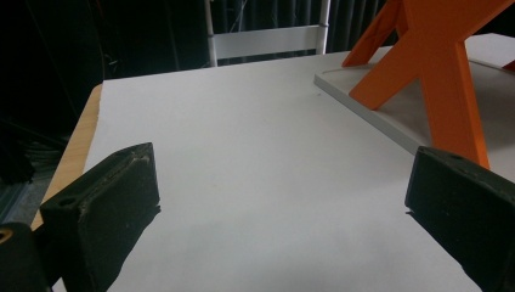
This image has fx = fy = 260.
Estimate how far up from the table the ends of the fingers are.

roughly 5.8 centimeters

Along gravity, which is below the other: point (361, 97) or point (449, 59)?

point (361, 97)

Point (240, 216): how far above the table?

roughly 0.0 centimeters

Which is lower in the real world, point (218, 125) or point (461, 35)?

point (218, 125)

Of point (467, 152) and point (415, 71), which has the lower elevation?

point (467, 152)

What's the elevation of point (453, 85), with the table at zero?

roughly 5.9 centimeters

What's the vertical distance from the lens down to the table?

roughly 13.0 centimeters

